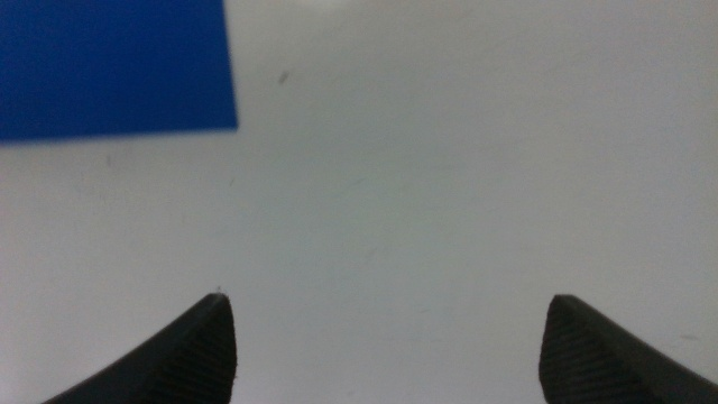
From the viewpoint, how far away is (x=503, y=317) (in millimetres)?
266

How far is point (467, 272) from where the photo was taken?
0.265 metres

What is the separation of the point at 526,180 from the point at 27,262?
0.282 m

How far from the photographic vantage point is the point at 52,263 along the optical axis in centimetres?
29.2

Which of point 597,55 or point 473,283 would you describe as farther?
point 473,283

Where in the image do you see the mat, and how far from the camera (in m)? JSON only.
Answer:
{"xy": [112, 67], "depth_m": 0.264}

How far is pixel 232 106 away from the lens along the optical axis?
263mm

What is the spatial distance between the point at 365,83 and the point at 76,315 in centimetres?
21.2

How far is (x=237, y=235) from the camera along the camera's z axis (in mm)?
277

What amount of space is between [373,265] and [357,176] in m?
0.049

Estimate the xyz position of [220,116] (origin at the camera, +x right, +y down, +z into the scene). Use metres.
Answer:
(-0.068, -0.046, 0.265)

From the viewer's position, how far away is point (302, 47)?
256mm

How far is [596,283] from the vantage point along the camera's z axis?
0.256 meters

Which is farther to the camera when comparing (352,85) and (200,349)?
(352,85)

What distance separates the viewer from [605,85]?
0.788ft

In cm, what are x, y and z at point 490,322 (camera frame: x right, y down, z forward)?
(7.3, 6.2, 26.7)

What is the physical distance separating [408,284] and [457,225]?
1.62 inches

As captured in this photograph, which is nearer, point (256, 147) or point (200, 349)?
point (200, 349)
